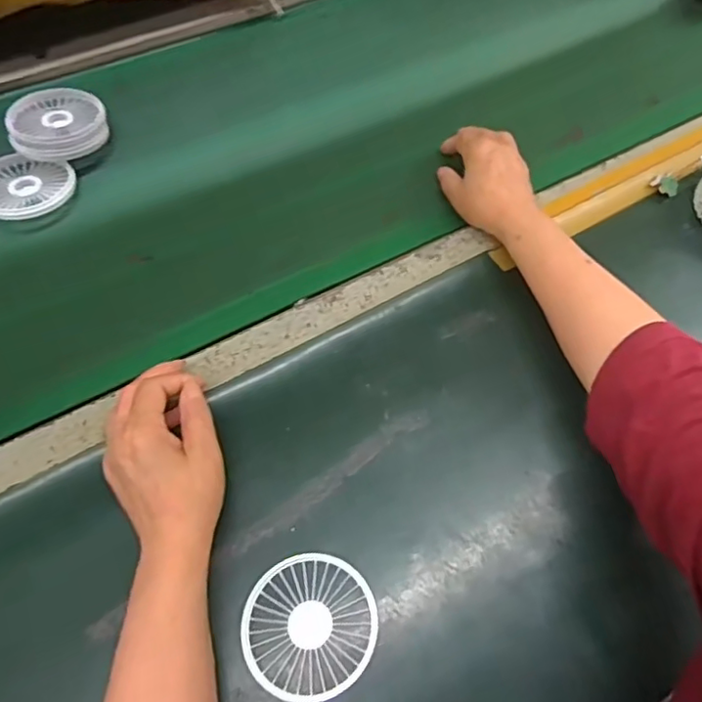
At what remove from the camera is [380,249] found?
74.6cm

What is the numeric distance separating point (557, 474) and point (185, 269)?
43.7 cm

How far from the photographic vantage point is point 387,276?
1.722 ft

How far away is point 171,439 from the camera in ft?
1.333

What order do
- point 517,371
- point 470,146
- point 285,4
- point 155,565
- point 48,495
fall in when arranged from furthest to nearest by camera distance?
point 285,4 → point 470,146 → point 517,371 → point 48,495 → point 155,565

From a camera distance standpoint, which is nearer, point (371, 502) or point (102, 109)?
point (371, 502)

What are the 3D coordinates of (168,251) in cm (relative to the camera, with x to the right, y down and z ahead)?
(-19.3, -10.6, 63.6)

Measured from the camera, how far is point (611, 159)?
584 millimetres

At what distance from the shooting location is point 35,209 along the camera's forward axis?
1.870 feet

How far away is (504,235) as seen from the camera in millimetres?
489

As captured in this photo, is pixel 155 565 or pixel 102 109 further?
pixel 102 109

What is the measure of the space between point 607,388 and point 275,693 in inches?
11.72

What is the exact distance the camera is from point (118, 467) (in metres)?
0.403

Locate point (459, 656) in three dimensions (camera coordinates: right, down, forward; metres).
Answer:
(0.075, 0.210, 0.396)

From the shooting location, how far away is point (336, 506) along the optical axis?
437 millimetres

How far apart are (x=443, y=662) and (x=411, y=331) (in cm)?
25.2

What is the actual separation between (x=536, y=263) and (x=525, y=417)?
0.125 m

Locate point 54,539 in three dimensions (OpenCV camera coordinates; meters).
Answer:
(-0.210, 0.134, 0.430)

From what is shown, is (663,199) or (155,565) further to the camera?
(663,199)

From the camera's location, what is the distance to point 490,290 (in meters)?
0.518

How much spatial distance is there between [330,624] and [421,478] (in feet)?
0.398

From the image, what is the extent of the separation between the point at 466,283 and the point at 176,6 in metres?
0.522

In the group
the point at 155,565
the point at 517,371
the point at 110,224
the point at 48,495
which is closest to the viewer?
the point at 155,565
